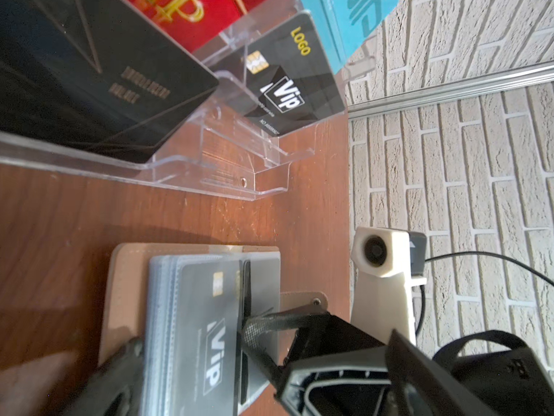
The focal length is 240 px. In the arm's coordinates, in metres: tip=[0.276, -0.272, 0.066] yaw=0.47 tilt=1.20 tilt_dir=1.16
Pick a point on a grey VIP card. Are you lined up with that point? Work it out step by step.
Grey VIP card: pixel (212, 320)
Where the gripper would land if it went straight down: (187, 334)
Gap right in the picture ~ 0.018 m
Gap up in the picture ~ 0.002 m
Picture right, in the arm's axes = (cos(yaw), sin(yaw)) = (cos(0.47), sin(0.47)) = (0.892, 0.453)
Picture up, in the arm's axes = (-sin(yaw), cos(yaw)) = (-0.453, 0.892)
Move = gap right * picture right + gap up * picture up = 0.018 * (0.892, 0.453) + 0.002 * (-0.453, 0.892) = (0.015, 0.010) m
New position = tip + move = (0.276, -0.272) + (0.015, 0.010) = (0.291, -0.262) m
Distance to move = sqrt(0.015**2 + 0.010**2) = 0.018 m
Lined up (within 0.02 m)? 0.018 < 0.02, so yes
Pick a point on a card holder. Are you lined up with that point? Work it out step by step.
Card holder: pixel (124, 281)
Where the gripper would land if it went straight down: (187, 334)
Gap right in the picture ~ -0.026 m
Gap up in the picture ~ 0.024 m
Picture right, in the arm's axes = (cos(yaw), sin(yaw)) = (cos(0.47), sin(0.47)) = (0.892, 0.453)
Picture up, in the arm's axes = (-sin(yaw), cos(yaw)) = (-0.453, 0.892)
Move = gap right * picture right + gap up * picture up = -0.026 * (0.892, 0.453) + 0.024 * (-0.453, 0.892) = (-0.034, 0.010) m
New position = tip + move = (0.276, -0.272) + (-0.034, 0.010) = (0.242, -0.262) m
Distance to move = sqrt((-0.034)**2 + 0.010**2) = 0.035 m
Lined up (within 0.02 m)? 0.035 >= 0.02, so no
